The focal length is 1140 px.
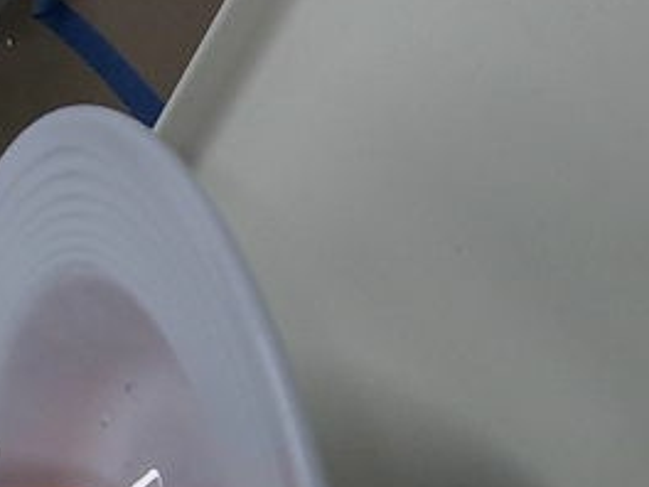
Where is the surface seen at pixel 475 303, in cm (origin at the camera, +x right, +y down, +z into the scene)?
(3.3, 1.3, 25.8)

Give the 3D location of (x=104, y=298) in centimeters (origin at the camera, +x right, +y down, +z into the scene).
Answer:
(-4.0, 1.0, 20.3)

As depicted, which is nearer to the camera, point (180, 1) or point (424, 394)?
point (424, 394)

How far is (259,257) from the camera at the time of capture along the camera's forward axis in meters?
0.298

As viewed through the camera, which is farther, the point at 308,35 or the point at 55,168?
the point at 308,35

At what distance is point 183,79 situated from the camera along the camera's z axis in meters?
0.307

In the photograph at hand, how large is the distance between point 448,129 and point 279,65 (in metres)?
0.056

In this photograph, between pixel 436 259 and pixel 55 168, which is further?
pixel 436 259

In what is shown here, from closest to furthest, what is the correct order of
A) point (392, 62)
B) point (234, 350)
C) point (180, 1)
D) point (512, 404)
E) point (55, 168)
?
point (234, 350) < point (55, 168) < point (512, 404) < point (392, 62) < point (180, 1)

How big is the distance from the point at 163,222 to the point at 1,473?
0.106 metres

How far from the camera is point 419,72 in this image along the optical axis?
272 mm

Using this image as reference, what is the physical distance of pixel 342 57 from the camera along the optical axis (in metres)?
0.287

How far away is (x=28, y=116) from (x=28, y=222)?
158mm

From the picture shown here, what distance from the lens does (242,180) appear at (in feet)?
0.997

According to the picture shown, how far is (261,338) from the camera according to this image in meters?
0.136

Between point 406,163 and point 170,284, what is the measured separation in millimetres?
113

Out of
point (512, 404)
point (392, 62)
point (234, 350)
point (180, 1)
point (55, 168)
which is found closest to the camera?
point (234, 350)

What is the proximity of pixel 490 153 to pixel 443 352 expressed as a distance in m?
0.046

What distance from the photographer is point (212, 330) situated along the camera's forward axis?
15.3cm

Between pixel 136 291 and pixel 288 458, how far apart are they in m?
0.069

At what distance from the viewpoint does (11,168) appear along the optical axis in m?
0.219

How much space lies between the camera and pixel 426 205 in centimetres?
26.8

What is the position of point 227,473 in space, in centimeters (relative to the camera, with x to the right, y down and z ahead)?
(-1.3, 3.1, 15.3)
